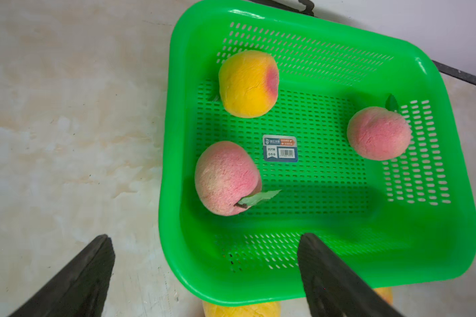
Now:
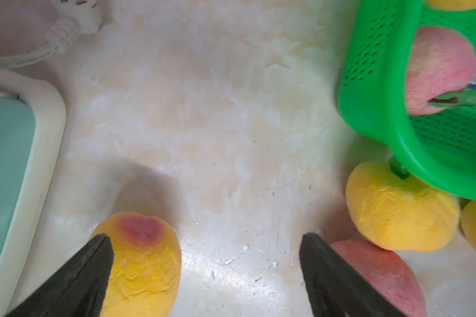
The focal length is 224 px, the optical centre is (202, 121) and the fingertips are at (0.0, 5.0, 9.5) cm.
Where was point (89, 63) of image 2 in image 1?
out of view
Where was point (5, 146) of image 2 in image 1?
out of view
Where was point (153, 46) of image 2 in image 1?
out of view
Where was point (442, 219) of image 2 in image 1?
[259, 316]
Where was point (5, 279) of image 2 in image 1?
out of view
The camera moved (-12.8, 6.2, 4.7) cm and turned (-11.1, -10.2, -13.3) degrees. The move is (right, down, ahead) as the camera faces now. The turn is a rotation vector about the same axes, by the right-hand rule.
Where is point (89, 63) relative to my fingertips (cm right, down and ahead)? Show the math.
Match in image 1: out of view, so can't triangulate
Depth by eye ≈ 20.8 cm
Right of the camera ≈ -10.5 cm
Down from the camera ≈ -5.1 cm
Offset = (right, down, depth) - fingertips = (-10.5, -5.1, 20.8) - (0.0, 5.0, 9.5) = (-10.5, -10.1, 11.3) cm
Would the fingertips close on that exact spot? no
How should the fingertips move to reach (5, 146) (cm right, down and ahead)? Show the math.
Match in image 1: out of view, so can't triangulate
Depth by eye ≈ 14.8 cm
Right of the camera ≈ -13.1 cm
Down from the camera ≈ 1.5 cm
Offset = (right, down, depth) - fingertips = (-13.1, 1.5, 14.8) - (0.0, 5.0, 9.5) = (-13.1, -3.5, 5.3) cm
Would the fingertips close on that exact spot? no
